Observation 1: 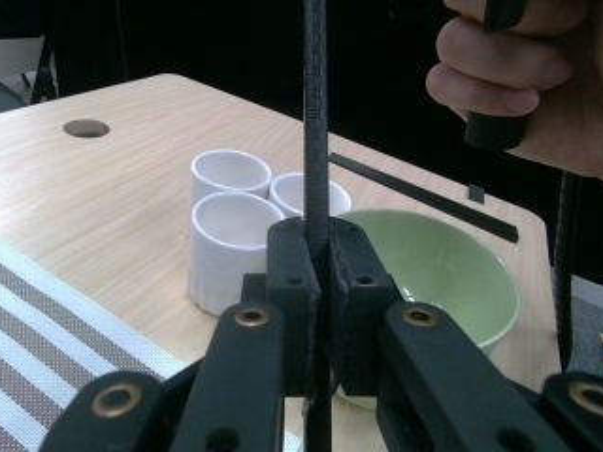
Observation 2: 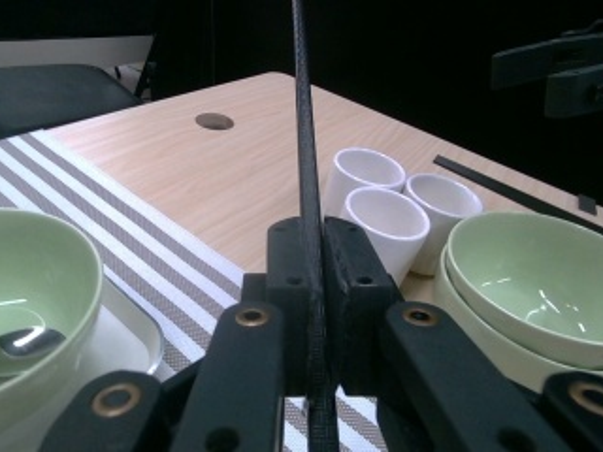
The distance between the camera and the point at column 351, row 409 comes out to 247 mm.
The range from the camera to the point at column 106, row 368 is 229 mm.
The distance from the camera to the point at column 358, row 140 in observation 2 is 557 mm.
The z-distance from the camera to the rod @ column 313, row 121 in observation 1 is 106 mm.
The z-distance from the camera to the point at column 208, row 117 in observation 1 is 550 mm.
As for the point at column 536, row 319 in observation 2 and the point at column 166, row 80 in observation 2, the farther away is the point at column 166, row 80 in observation 2.
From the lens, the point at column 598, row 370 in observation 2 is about 230 mm away.
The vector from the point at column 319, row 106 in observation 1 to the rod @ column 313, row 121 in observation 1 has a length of 5 mm.
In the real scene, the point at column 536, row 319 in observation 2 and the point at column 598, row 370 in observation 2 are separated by 72 mm, point to point.
